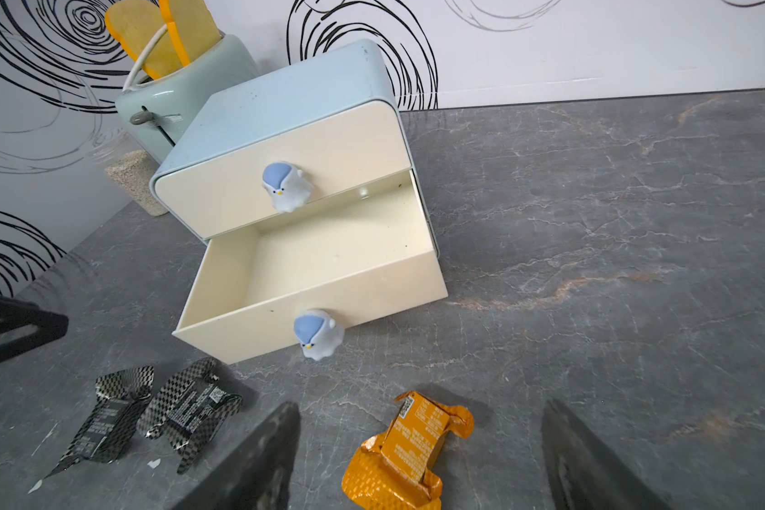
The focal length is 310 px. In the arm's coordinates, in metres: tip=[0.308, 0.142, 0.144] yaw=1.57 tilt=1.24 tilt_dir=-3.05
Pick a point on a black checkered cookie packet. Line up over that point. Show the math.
Black checkered cookie packet: at (123, 389)
Going straight down, the gripper lands at: (484, 481)
Gap right in the image ≈ -0.327 m
Gap up in the image ≈ 0.072 m
Image right, in the arm's axes = (cos(yaw), sin(yaw)) = (cos(1.57), sin(1.57)) = (0.001, 1.000)
Image up, in the arm's axes = (-sin(yaw), cos(yaw)) = (-1.000, 0.001)
Move = gap right × image right + gap up × image up = -0.327 × (0.001, 1.000) + 0.072 × (-1.000, 0.001) = (-0.072, -0.327) m
New position = tip + move = (0.308, 0.142) + (-0.072, -0.327) = (0.236, -0.185) m
Distance to move = √((-0.072)² + (-0.327)²) = 0.335 m
Already lined up (within 0.02 m)? 0.335 ≥ 0.02, so no
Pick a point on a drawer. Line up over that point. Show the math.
Drawer: at (344, 256)
Going straight down, the gripper lands at: (484, 481)
Gap right in the image ≈ -0.091 m
Gap up in the image ≈ 0.139 m
Image right, in the arm's axes = (cos(yaw), sin(yaw)) = (cos(1.57), sin(1.57)) = (0.001, 1.000)
Image up, in the arm's axes = (-sin(yaw), cos(yaw)) = (-1.000, 0.001)
Move = gap right × image right + gap up × image up = -0.091 × (0.001, 1.000) + 0.139 × (-1.000, 0.001) = (-0.139, -0.091) m
New position = tip + move = (0.308, 0.142) + (-0.139, -0.091) = (0.169, 0.051) m
Distance to move = √((-0.139)² + (-0.091)²) = 0.166 m
Already lined up (within 0.02 m)? 0.166 ≥ 0.02, so no
